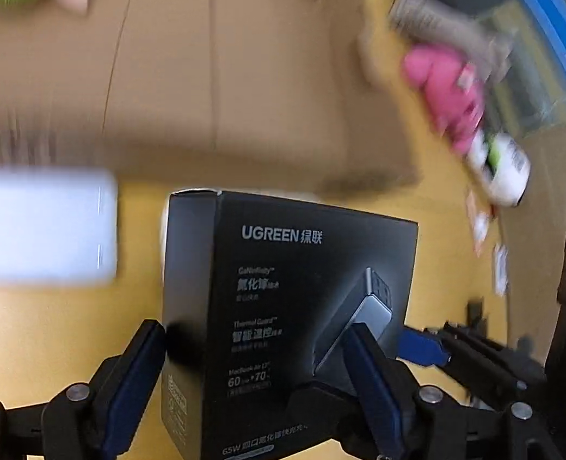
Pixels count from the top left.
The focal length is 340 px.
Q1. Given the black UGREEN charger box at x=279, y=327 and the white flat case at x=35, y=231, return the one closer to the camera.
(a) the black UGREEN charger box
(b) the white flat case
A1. (a)

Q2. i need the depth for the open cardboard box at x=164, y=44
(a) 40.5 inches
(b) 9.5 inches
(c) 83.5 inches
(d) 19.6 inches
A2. (b)

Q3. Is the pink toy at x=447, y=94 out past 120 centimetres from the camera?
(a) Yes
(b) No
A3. (b)

